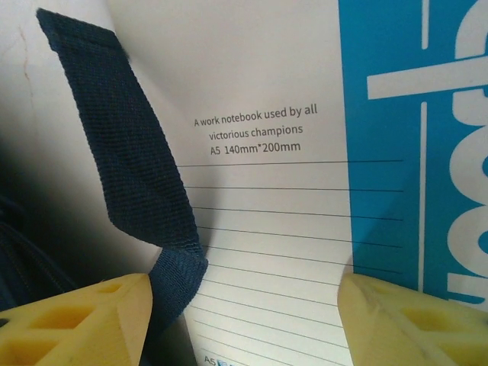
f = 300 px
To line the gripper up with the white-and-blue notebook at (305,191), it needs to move 17 millimetres to the right.
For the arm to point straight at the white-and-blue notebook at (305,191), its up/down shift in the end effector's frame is 31 millimetres up.
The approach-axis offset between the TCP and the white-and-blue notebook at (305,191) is 9 millimetres.
